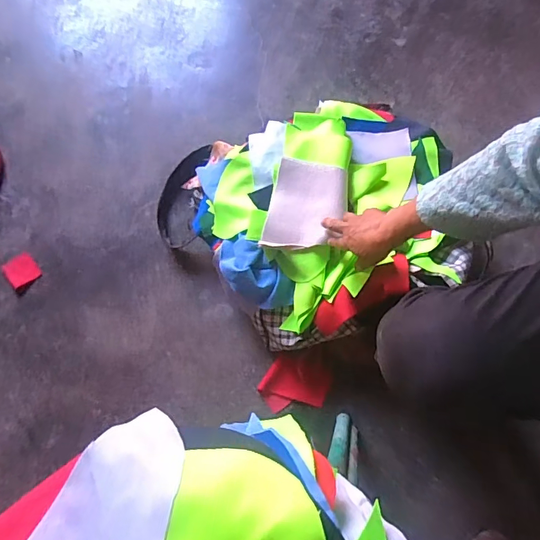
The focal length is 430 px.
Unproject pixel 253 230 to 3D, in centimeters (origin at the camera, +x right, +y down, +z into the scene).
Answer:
(-2.4, -6.8, 71.8)

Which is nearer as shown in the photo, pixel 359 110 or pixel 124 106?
pixel 359 110

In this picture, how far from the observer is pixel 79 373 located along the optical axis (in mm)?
804

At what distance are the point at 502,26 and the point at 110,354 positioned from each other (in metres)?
1.130

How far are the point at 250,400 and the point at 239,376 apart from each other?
0.150ft

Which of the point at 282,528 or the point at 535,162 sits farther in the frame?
the point at 535,162

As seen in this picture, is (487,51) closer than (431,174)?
No

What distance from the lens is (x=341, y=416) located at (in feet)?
2.276

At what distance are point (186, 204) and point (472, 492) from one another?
0.721m

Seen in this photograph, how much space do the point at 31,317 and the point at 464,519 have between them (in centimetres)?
81.7

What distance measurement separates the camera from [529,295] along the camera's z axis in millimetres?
336

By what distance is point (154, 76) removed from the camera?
96.5cm

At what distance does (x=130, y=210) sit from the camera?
88.5 cm

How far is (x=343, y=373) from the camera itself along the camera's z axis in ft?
2.438

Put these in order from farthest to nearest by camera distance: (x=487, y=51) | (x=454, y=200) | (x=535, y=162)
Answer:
1. (x=487, y=51)
2. (x=454, y=200)
3. (x=535, y=162)

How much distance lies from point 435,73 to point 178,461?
931mm

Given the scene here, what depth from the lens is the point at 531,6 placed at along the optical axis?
3.053ft

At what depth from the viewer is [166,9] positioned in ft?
3.339

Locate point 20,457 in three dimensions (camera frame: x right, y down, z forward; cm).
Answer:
(-40.1, 30.2, 78.3)

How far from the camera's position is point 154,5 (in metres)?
1.024

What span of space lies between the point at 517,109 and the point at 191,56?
0.746 metres

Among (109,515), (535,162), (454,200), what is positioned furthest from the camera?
(454,200)

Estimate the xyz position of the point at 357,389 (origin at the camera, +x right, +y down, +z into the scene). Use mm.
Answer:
(156, 204, 743)
